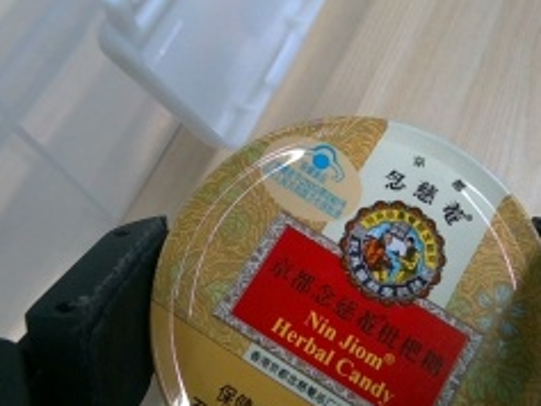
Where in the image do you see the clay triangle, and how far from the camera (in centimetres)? Not found
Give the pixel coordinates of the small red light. Not in view
Give the pixel coordinates of the round candy tin. [357, 309]
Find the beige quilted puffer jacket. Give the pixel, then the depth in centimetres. Beige quilted puffer jacket not found
How far is the surface at [270, 181] from the surface at [284, 215]? Give it in centimetres. About 0.6 cm
